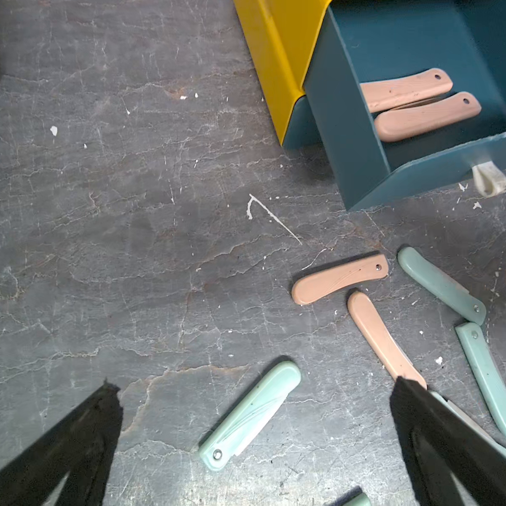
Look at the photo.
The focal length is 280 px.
Q: to point at the teal knife how must the gripper move in left right and up down
A: Left 5 mm and down 128 mm
Q: Tool tip moves 200 mm along its heading. Still short of the teal knife afterwards? (yes/no)
A: No
